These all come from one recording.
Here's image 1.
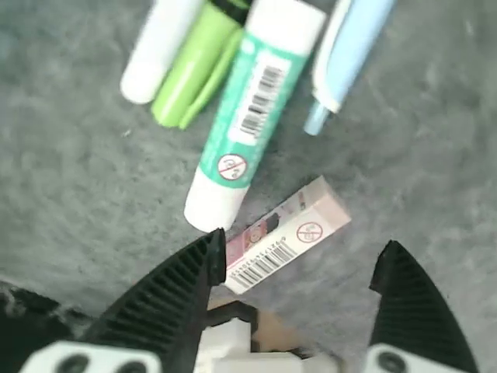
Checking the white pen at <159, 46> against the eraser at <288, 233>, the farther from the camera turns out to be the eraser.
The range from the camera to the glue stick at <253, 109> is 11 cm.
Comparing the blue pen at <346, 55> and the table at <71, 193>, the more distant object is the table.
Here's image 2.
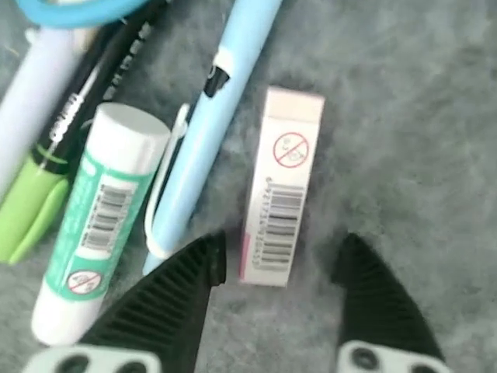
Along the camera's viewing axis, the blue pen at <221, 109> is 10 cm out.
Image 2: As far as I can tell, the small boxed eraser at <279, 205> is 11 cm from the camera.
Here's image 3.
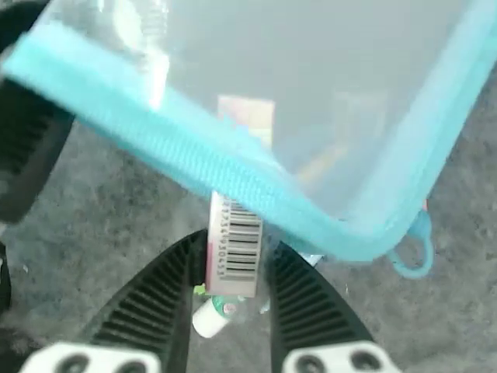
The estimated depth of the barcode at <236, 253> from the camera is 11 cm.
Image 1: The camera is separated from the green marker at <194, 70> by 11 cm.
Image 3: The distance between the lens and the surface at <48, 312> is 24 cm.
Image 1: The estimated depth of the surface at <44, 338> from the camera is 17 cm.
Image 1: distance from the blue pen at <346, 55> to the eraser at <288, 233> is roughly 6 cm
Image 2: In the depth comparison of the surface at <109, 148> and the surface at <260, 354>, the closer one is the surface at <109, 148>.
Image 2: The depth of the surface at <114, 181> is 10 cm.
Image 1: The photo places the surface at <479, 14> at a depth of 10 cm.
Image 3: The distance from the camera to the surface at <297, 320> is 9 cm.
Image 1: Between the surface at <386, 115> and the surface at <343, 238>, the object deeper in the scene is the surface at <343, 238>.
